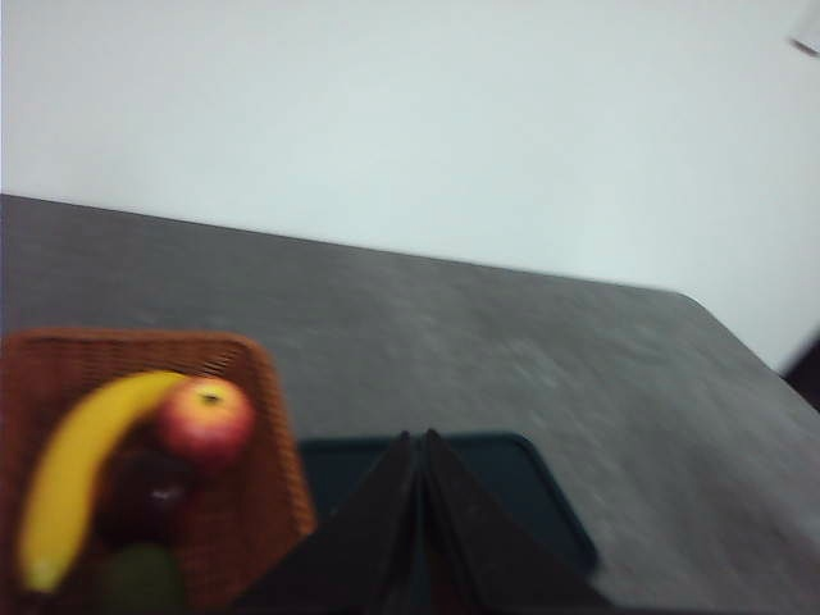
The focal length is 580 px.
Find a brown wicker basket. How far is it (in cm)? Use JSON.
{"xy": [254, 511], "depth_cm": 41.9}
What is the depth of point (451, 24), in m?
0.70
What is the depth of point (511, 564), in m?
0.07
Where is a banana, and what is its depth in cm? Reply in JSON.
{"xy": [58, 506], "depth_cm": 35.1}
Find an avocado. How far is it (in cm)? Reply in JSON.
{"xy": [141, 579], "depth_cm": 32.2}
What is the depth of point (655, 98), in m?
0.87
